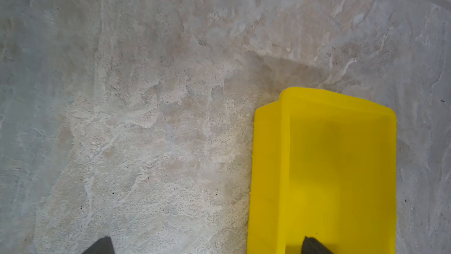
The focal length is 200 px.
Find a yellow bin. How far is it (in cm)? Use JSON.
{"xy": [323, 179], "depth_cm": 31.6}
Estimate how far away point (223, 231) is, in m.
0.27
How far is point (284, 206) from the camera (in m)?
0.22
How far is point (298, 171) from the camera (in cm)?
30.3
